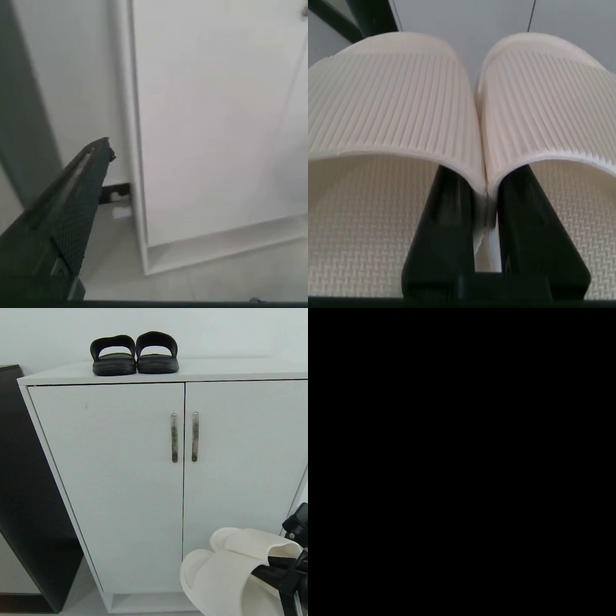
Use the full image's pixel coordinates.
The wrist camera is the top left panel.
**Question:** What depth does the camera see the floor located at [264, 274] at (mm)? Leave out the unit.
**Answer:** 708

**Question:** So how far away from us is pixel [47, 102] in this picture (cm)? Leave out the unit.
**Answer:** 63.7

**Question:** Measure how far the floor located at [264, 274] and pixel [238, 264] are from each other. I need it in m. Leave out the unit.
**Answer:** 0.071

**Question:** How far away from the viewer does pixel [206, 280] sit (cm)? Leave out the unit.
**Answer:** 70.5

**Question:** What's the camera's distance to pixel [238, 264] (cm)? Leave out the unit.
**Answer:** 73.2

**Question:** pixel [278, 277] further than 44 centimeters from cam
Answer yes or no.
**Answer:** yes

